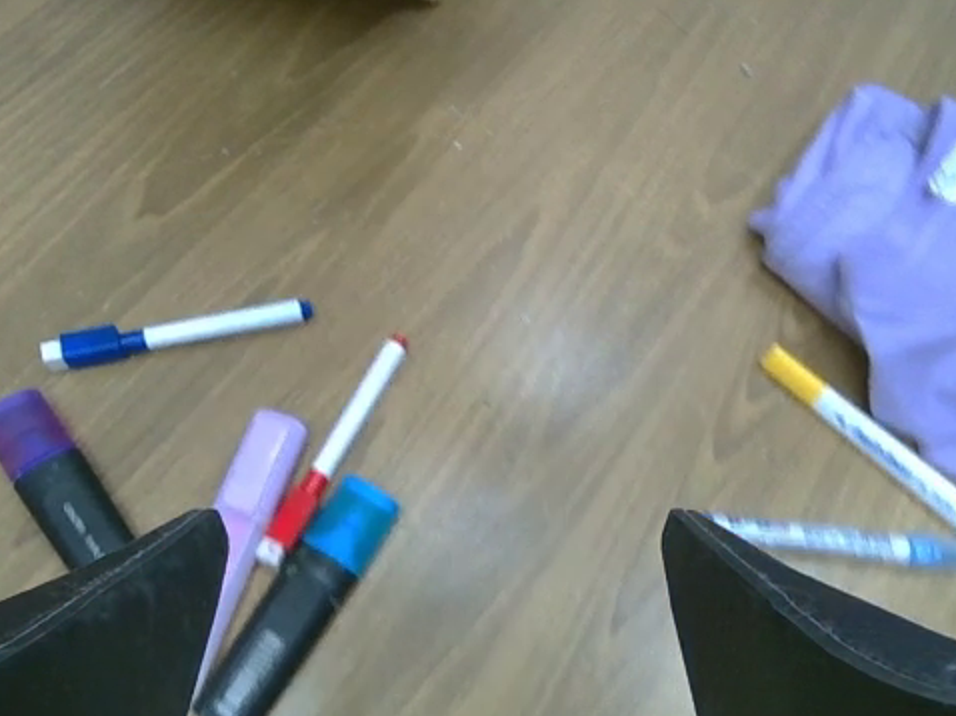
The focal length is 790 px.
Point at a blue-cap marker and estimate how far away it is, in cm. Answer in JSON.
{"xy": [91, 347], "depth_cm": 32.6}
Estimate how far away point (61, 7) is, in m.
0.403
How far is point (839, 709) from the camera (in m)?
0.080
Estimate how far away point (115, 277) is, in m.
0.351
